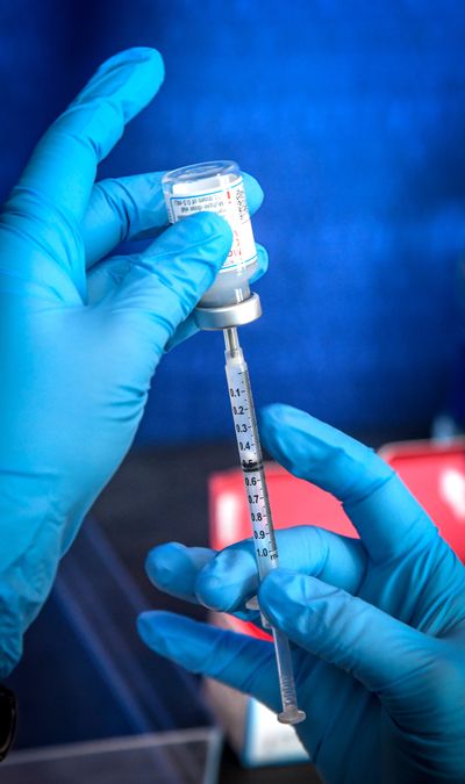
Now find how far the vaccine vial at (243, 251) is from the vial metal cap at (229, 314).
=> About 2.1 cm apart.
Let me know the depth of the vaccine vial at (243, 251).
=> 43.6 cm or so.
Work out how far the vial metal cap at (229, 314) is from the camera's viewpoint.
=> The camera is 42.9 cm from the vial metal cap at (229, 314).
